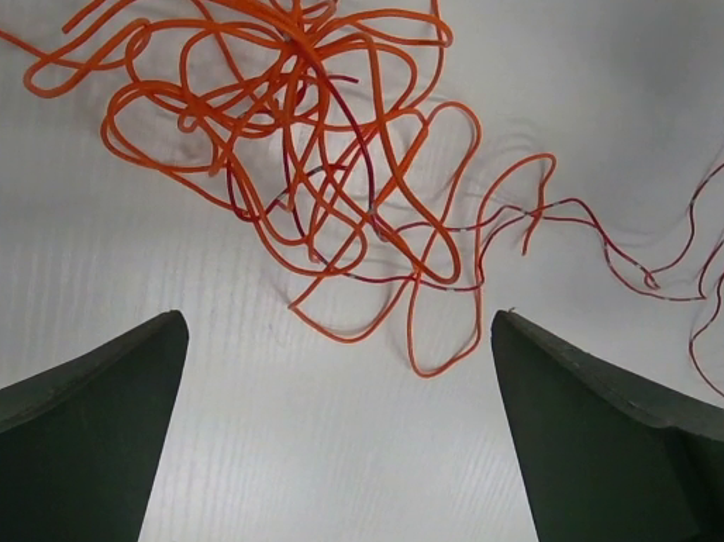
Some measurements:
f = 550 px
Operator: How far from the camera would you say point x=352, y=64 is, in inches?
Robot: 7.8 in
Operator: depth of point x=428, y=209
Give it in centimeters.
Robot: 23.4 cm
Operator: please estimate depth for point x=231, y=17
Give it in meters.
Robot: 0.176 m
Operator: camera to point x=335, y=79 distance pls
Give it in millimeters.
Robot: 198 mm
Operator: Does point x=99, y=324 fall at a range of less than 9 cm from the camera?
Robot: no
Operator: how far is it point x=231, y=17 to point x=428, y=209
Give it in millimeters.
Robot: 108 mm
